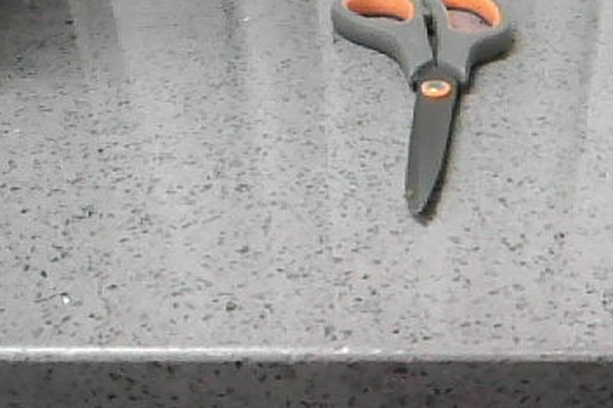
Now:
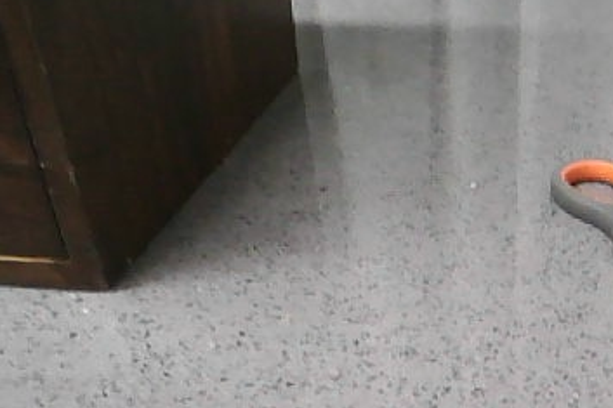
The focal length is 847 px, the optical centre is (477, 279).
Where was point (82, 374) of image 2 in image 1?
out of view
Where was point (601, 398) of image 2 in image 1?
[380, 187]
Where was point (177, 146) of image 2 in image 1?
out of view
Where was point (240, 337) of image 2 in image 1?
out of view
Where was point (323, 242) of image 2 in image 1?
[66, 66]
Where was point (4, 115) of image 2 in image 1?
out of view
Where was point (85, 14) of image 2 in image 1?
out of view
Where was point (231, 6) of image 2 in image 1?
out of view
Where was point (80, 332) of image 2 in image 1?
out of view
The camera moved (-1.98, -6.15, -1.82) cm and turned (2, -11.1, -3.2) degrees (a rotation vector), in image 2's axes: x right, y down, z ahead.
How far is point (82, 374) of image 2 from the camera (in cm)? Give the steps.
Same point in image 1: out of view, so can't triangulate
Estimated depth ≈ 30.7 cm
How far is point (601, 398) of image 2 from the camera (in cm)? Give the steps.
Same point in image 1: (380, 187)
Lens distortion: small
With the camera's turn undone = (380, 187) rotated by (-2, 11.1, 3.2) degrees = (549, 216)
Parallax in y = 216 - 398 = -182 px
Pixels from centre = 216 - 279 = -63 px
Depth = (focal length * move down - pixels from centre * move ahead) / parallax = (847 * (-6.15) - (-63) * (-1.82)) / (-182) = (-5209.05 - 114.66) / (-182) = -5323.71 / (-182) = 29.3 cm
